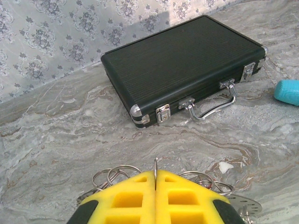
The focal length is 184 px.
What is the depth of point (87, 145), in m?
0.350
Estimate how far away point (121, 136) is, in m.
0.351
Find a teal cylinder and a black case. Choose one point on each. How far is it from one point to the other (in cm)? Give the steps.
Teal cylinder: at (287, 91), depth: about 32.0 cm
Black case: at (182, 60), depth: about 36.5 cm
Difference in the image plane: about 19.0 cm
Depth difference = 36.5 - 32.0 = 4.5 cm
Distance = sqrt(difference in the image plane^2 + depth difference^2) = sqrt(19.0^2 + 4.5^2) = 19.5 cm
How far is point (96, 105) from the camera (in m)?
0.412
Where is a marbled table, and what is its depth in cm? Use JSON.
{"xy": [70, 135], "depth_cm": 37.0}
